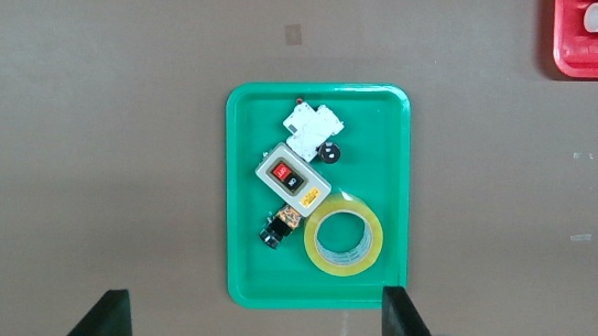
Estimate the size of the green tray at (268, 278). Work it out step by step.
Physical size ≈ 33.2 cm
Edges: (318, 83), (318, 307)
Apparent size = 307 − 83 = 224 px
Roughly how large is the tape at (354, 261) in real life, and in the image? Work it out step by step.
Physical size ≈ 11.1 cm
Edges: (315, 265), (371, 209)
Apparent size = √((371 − 315)² + (265 − 209)²) = 79 px
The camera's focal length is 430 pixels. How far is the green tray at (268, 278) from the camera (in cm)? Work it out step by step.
Depth = focal length × physical size / apparent size = 430 × 33.2 / 224 = 63.7 cm
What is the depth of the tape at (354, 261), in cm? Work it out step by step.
Depth = focal length × physical size / apparent size = 430 × 11.1 / 79 = 60.4 cm
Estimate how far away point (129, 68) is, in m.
0.629
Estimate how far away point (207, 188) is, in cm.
64.3
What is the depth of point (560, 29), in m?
0.613
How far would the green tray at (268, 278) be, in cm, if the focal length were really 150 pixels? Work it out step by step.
Depth = focal length × physical size / apparent size = 150 × 33.2 / 224 = 22.2 cm
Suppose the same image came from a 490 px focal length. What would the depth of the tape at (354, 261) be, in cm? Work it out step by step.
Depth = focal length × physical size / apparent size = 490 × 11.1 / 79 = 68.8 cm
